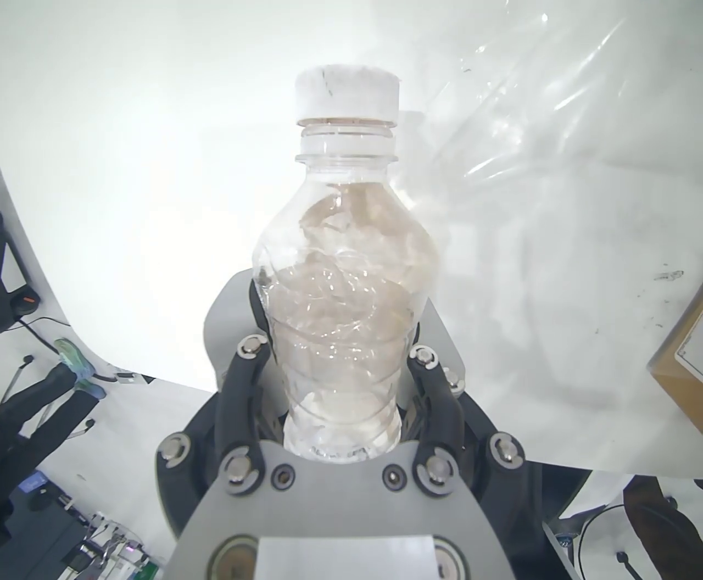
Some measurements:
**Range to the surface at (158, 413), in cm? Leave out the unit.**
151.6

**which is nearer, the surface at (554, 437) or the surface at (174, 417)**
surface at (554, 437)

**Please report the distance between the lens and the surface at (611, 373). Give it in cm. Leave out the unit.**
13.5

**what is distance between the surface at (445, 227) and the surface at (158, 413)
Give it in cm. Leave out the unit.**
195.4

